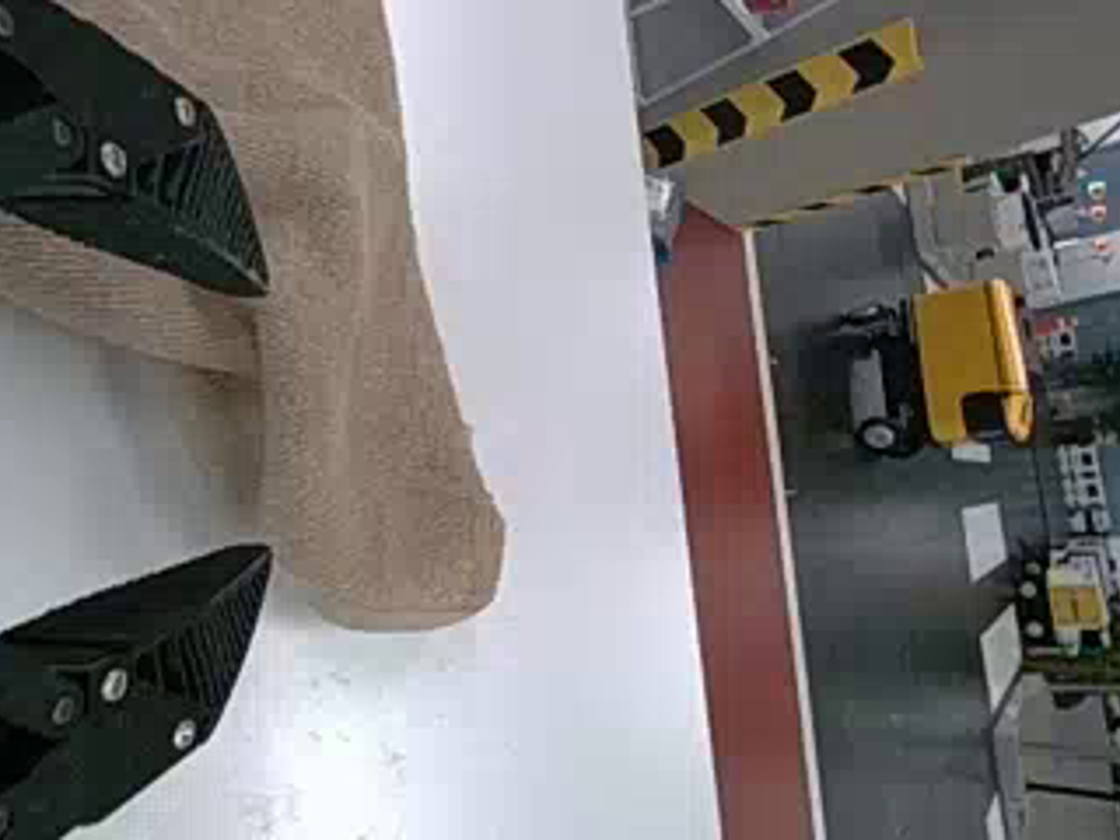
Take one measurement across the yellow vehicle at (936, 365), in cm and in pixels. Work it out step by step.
Actual size ~ 70.6 cm
Opposite edges: (928, 296), (946, 442)
Size in pixels = sqrt((946 - 928)**2 + (442 - 296)**2) = 147 px
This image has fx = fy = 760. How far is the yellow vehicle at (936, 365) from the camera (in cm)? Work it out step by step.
Distance from the camera = focal length * actual size / size in pixels = 760 * 70.6 / 147 = 365.0 cm
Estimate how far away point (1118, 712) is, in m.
7.455
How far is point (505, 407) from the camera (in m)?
0.381
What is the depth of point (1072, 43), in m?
1.792
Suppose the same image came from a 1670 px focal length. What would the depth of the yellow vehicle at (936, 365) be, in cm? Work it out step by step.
Distance from the camera = focal length * actual size / size in pixels = 1670 * 70.6 / 147 = 802.1 cm
